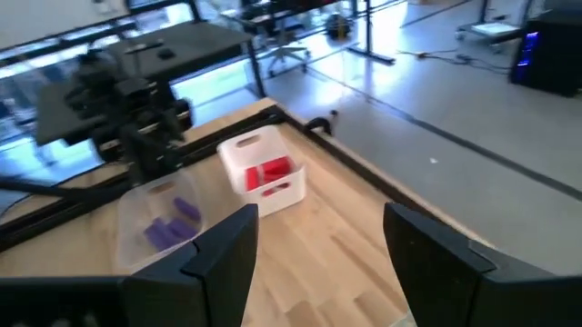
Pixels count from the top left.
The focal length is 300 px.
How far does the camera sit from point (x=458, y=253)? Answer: 0.2 ft
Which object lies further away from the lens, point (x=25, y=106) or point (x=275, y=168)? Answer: Point (x=25, y=106)
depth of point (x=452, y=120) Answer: 7.4 ft
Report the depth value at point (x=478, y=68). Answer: 9.3 ft
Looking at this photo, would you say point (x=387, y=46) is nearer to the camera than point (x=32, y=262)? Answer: No
